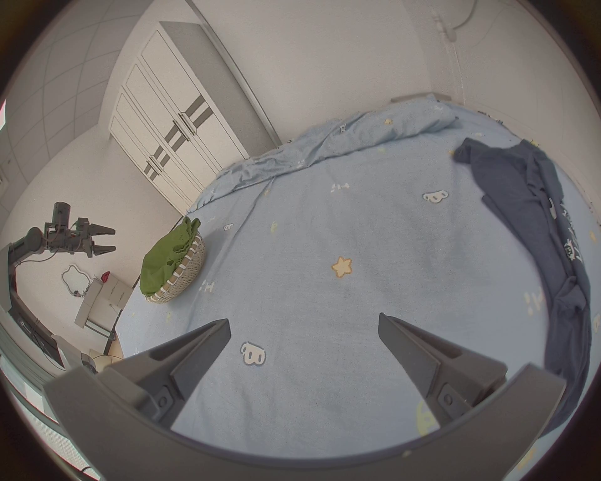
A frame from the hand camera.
the spot at pixel (220,323) depth = 3 in.
measured depth of the spot at pixel (291,101) = 48 in.
spatial distance the spot at pixel (333,202) to the spot at pixel (386,153) = 10 in.
the spot at pixel (386,153) z distance from camera = 17 in.
depth gap the spot at pixel (349,124) vs the spot at pixel (354,273) = 13 in.
3D dist the spot at pixel (354,273) to the spot at pixel (291,101) = 65 in.
the spot at pixel (406,316) depth from viewpoint = 7 in.
the spot at pixel (333,202) camera distance = 15 in.
